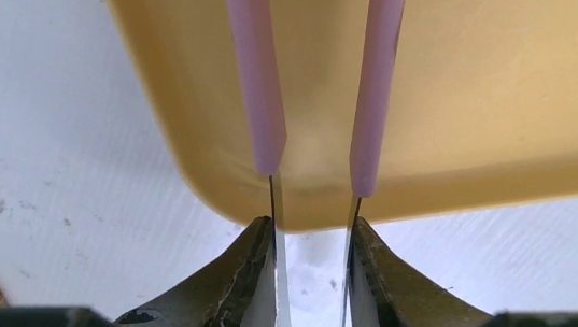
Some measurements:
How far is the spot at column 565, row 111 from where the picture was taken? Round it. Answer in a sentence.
It's 14 cm away.

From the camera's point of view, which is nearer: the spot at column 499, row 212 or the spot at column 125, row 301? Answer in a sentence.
The closer one is the spot at column 499, row 212.

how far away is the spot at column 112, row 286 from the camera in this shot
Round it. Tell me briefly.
Somewhere near 20 cm.

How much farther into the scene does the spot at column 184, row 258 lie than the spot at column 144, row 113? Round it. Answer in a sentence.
The spot at column 184, row 258 is 4 cm farther back.

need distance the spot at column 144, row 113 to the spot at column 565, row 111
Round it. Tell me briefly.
About 13 cm, straight-line.

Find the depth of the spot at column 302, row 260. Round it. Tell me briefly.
Close to 19 cm.

